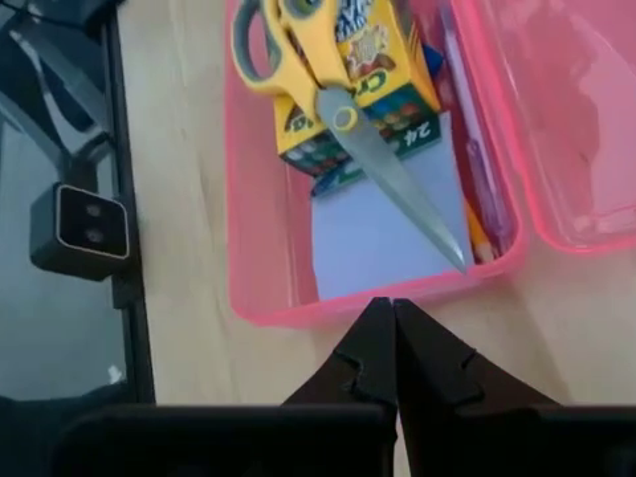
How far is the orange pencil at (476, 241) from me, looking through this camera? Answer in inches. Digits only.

6.7

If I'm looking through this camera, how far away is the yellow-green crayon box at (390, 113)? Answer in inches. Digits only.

7.3

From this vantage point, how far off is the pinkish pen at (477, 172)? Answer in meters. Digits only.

0.184

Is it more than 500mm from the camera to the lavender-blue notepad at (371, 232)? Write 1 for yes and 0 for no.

0

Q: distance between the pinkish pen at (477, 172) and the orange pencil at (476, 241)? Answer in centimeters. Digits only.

3.3

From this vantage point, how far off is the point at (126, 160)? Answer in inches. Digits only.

13.0

